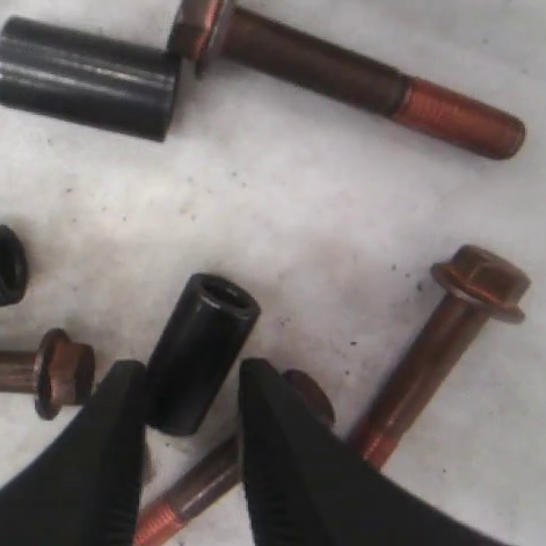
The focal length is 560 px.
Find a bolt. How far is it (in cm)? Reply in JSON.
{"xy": [211, 29], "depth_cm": 10.4}
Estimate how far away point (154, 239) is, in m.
0.132
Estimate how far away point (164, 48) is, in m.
0.120
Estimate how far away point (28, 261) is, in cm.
13.4
